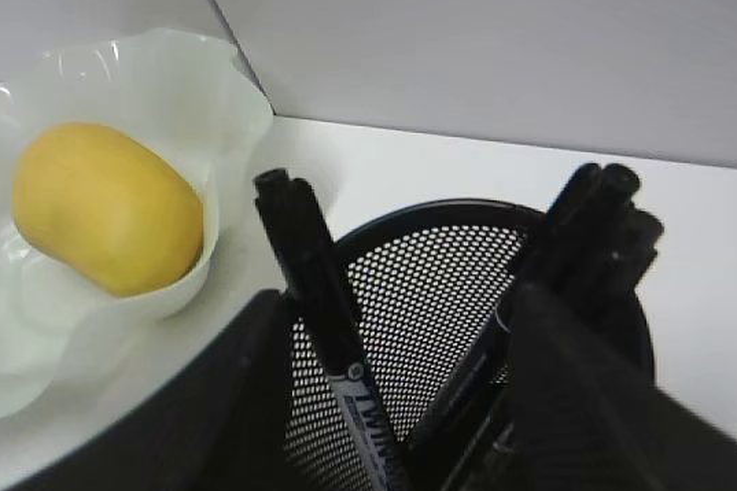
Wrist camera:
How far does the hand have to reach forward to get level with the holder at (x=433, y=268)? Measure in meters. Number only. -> 0.044
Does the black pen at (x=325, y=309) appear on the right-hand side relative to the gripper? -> no
